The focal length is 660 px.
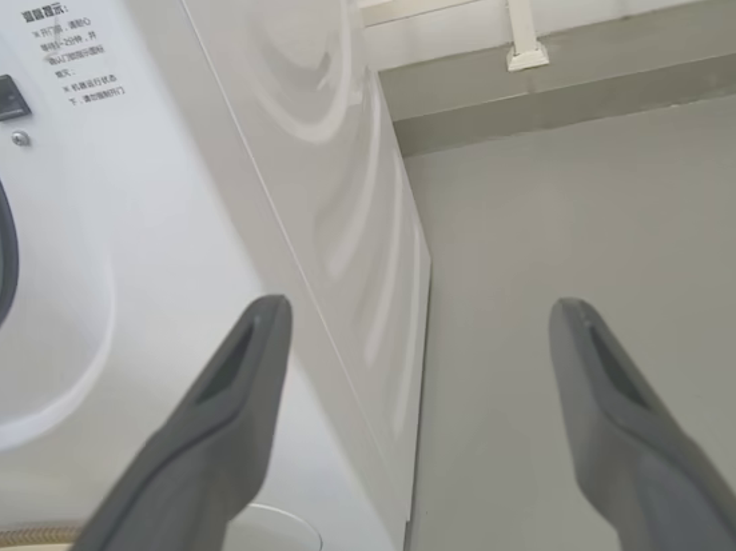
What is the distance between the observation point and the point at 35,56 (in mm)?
288

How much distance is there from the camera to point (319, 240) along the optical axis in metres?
0.45

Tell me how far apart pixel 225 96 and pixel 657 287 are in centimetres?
53.7

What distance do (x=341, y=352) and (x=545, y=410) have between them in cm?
25.0

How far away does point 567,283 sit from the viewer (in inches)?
29.12

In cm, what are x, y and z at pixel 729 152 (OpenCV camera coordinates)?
(48.9, -16.6, 84.8)

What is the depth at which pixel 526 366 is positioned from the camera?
26.19 inches

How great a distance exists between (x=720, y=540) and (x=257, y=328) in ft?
0.21

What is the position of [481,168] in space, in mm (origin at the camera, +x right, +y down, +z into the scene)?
(175, -168, 1007)

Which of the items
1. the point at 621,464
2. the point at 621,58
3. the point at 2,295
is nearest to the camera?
the point at 621,464

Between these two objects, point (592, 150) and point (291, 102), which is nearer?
point (291, 102)

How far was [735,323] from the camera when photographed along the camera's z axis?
0.62m

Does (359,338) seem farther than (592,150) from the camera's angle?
No

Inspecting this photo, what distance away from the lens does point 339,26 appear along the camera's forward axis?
0.57 m

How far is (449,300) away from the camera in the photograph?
77.9cm

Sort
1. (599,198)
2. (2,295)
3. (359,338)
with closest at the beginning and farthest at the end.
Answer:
1. (2,295)
2. (359,338)
3. (599,198)

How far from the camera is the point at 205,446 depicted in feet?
0.25

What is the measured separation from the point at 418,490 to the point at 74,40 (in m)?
0.46

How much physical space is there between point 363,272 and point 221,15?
24.7 centimetres

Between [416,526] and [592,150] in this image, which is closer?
[416,526]

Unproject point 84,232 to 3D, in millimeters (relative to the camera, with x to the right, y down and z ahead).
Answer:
(-158, -24, 366)

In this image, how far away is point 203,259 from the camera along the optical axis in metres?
0.35

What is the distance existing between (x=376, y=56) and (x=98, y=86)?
2.936 feet
